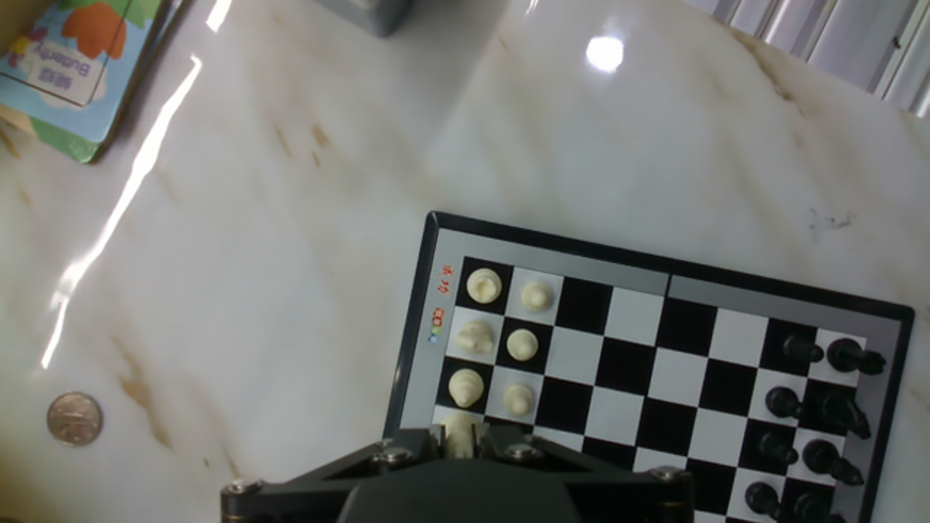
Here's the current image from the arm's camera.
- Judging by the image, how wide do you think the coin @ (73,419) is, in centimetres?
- 2.6 centimetres
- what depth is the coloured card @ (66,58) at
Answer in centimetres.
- 28.8 centimetres
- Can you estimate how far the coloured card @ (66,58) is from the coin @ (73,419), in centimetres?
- 16.2 centimetres
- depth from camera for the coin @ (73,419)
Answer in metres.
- 0.304 metres
